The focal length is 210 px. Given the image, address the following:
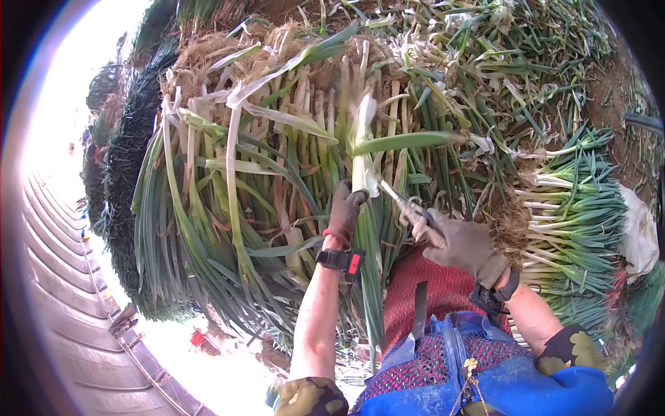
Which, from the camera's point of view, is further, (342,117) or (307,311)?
(342,117)

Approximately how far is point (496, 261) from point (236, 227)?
0.571 m

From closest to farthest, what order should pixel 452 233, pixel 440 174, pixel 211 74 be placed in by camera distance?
pixel 452 233
pixel 211 74
pixel 440 174

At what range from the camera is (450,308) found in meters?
0.456

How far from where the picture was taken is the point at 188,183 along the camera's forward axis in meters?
0.459

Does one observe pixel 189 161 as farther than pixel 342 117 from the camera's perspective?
No

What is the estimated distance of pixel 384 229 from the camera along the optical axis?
0.640 metres

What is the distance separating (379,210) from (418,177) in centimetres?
15.6

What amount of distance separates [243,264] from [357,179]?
38.7cm

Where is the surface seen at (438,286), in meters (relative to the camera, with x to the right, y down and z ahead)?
(0.276, 0.223, 0.585)

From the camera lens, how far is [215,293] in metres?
0.571

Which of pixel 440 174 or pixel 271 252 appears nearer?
pixel 271 252

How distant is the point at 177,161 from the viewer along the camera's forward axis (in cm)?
45.9

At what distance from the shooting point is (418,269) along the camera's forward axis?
2.209 ft

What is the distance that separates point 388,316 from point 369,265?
0.210m

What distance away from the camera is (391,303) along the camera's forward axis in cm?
59.9

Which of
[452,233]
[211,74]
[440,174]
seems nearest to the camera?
[452,233]

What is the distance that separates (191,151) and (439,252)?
633 millimetres

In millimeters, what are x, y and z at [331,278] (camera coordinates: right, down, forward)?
(-30, 119, 380)

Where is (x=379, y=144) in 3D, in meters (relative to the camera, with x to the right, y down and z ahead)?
(0.073, -0.157, 0.468)

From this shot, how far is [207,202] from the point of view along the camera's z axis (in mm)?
532

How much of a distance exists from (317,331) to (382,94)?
25.12 inches

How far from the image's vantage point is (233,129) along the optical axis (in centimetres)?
42.7
